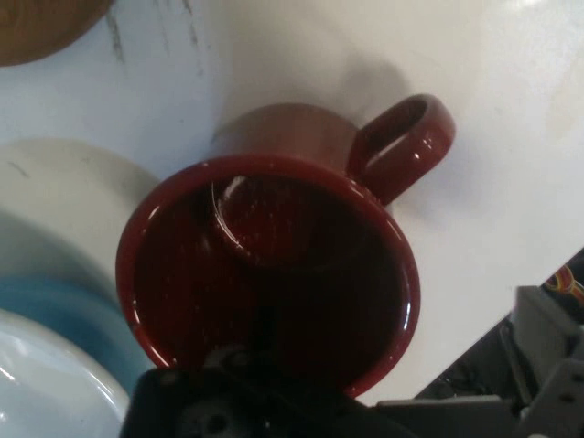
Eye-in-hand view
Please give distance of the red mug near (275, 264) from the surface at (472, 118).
11.0 cm
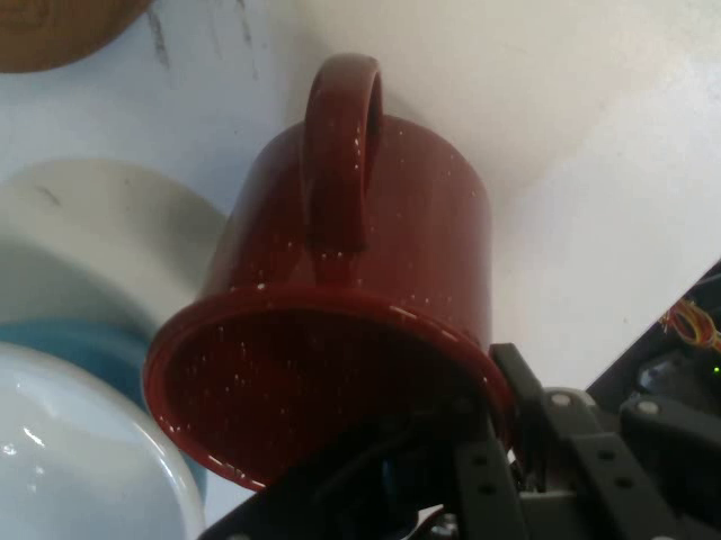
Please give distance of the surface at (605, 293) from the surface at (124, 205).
20.3 cm
